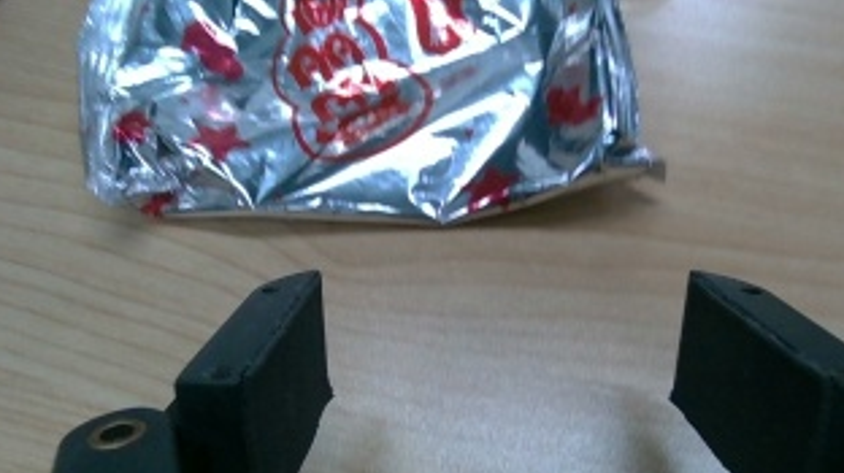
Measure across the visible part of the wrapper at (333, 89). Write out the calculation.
Physical size: about 15.2 cm
Endpoints: (79, 89), (637, 89)
Size in pixels = 637 - 79 = 558 px
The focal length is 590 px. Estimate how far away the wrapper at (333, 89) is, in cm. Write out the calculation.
Distance = focal length * physical size / size in pixels = 590 * 15.2 / 558 = 16.1 cm
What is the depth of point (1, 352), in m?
0.135
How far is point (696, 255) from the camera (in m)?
0.138
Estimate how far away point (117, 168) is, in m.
0.153
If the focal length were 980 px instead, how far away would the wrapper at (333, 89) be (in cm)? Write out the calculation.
Distance = focal length * physical size / size in pixels = 980 * 15.2 / 558 = 26.7 cm
